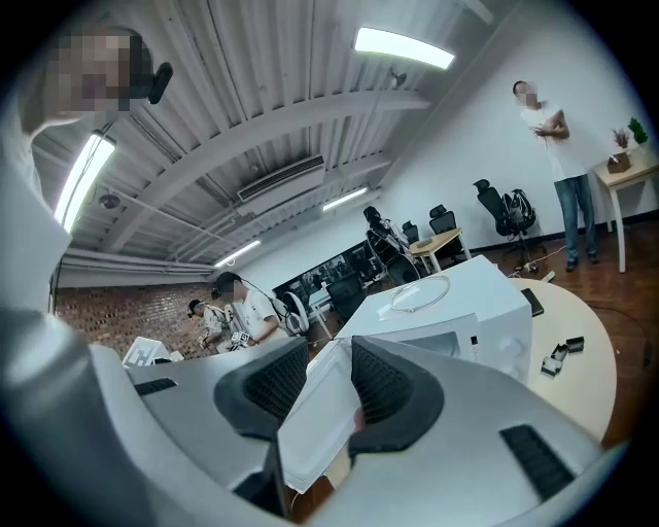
range to the microwave at (453,309) (m) = 0.25
